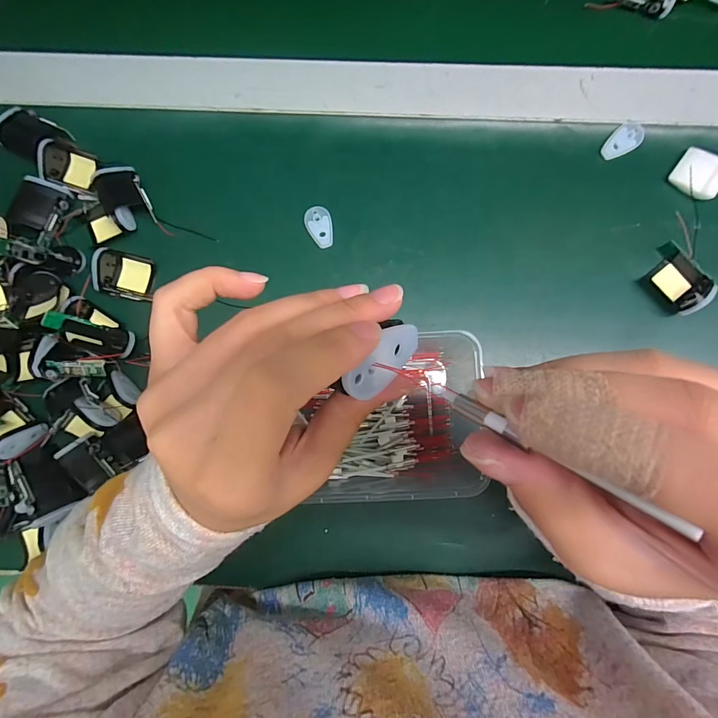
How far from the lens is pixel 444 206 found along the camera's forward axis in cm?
33.3

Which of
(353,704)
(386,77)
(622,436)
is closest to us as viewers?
(622,436)

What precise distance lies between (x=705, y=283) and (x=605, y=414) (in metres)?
0.326

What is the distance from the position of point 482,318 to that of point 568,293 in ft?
0.245

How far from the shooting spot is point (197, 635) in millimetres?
251

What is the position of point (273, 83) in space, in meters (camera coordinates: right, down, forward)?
(-0.075, -0.242, 0.342)

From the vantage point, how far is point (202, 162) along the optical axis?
0.345 m

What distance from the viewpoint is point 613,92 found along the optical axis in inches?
13.18

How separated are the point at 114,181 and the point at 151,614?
32.4 cm

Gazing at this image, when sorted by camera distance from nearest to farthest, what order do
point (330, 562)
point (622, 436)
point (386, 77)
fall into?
point (622, 436), point (330, 562), point (386, 77)

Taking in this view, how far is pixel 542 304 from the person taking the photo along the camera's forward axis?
0.324 meters

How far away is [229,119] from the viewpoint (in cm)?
34.5

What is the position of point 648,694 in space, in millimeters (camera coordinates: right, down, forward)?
(144, 167, 195)

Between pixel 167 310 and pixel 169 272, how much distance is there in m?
0.228

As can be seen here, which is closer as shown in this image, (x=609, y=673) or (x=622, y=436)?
(x=622, y=436)

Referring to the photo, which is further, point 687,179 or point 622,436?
point 687,179

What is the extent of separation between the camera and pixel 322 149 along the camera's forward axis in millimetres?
338

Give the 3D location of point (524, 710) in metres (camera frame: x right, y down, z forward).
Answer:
(0.080, 0.169, 0.188)

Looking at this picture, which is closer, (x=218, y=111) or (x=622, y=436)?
(x=622, y=436)

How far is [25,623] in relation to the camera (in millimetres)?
215

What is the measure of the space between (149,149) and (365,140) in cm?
19.1

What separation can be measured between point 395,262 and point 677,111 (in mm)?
279

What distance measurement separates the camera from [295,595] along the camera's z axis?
0.289m
